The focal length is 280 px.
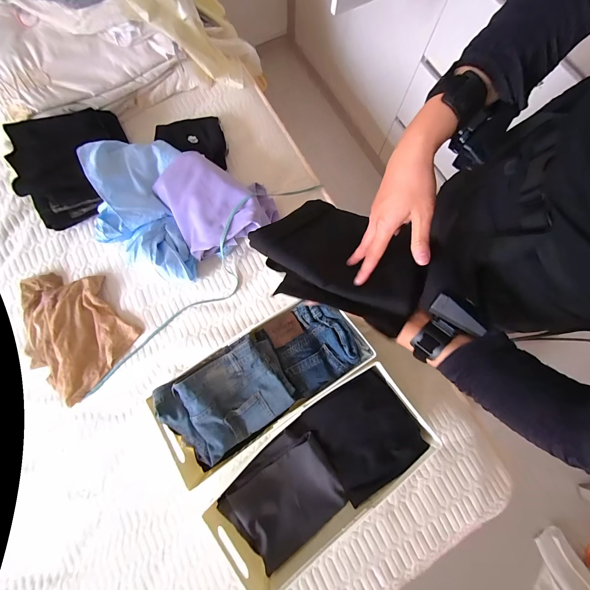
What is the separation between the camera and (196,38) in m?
0.80

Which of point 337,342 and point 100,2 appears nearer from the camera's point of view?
point 337,342

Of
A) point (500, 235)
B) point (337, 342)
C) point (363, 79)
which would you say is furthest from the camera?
point (363, 79)

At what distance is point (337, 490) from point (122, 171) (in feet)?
3.01

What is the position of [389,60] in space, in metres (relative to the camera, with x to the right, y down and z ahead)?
(0.388, -0.968, 1.136)

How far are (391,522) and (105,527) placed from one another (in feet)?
2.11

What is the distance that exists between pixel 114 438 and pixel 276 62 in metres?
1.97

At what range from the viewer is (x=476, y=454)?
2.161 ft

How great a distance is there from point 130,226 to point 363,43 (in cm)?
110.3

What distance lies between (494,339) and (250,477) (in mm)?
513

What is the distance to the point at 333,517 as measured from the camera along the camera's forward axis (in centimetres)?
58.4

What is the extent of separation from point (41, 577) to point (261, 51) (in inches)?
86.79

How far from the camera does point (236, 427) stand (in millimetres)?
567

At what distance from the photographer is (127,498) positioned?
2.094ft

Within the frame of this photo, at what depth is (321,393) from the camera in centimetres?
55.7

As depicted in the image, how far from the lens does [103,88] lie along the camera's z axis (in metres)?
0.76

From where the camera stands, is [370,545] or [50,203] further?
[50,203]

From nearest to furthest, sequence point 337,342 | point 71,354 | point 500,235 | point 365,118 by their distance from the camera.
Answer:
point 500,235 < point 337,342 < point 71,354 < point 365,118

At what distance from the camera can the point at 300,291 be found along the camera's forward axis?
40.3 cm

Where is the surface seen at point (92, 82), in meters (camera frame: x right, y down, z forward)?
(-0.545, -0.573, 0.741)

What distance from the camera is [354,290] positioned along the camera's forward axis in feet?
1.21

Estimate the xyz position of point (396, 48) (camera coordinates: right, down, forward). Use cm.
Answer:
(40.3, -97.6, 109.0)
